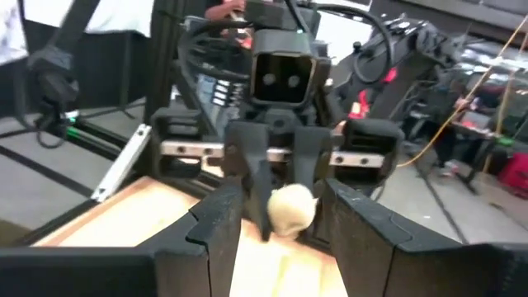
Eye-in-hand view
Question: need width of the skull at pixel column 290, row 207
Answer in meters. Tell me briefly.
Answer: Best guess: 0.026 m.

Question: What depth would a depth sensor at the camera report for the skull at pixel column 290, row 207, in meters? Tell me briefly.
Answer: Somewhere near 0.126 m.

